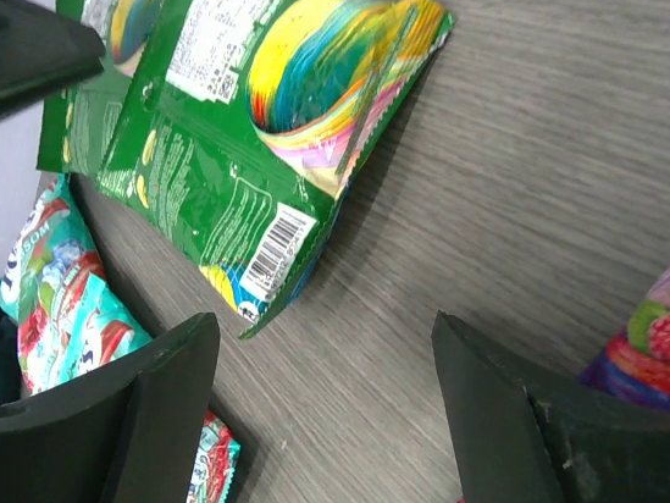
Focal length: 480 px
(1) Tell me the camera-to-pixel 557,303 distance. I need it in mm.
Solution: about 132mm
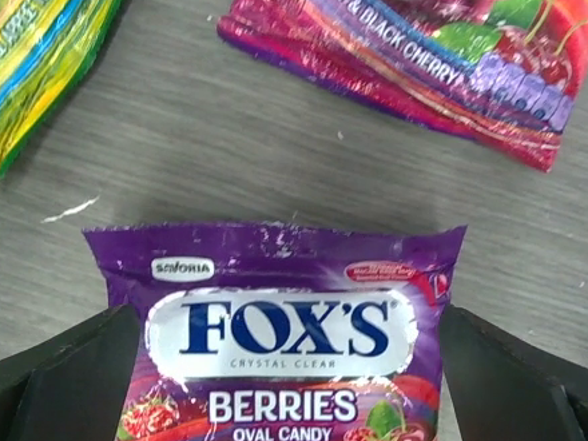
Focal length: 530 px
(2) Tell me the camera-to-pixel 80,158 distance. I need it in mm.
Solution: about 213mm
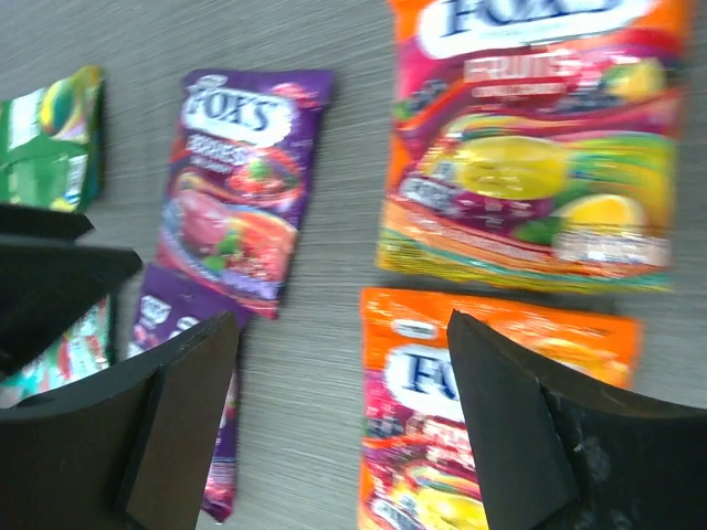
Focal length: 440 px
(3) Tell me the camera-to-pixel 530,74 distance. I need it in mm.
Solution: about 193mm
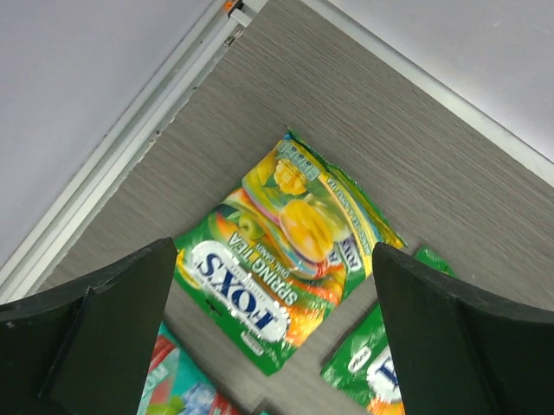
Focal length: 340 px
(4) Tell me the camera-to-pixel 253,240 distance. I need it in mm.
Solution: about 266mm
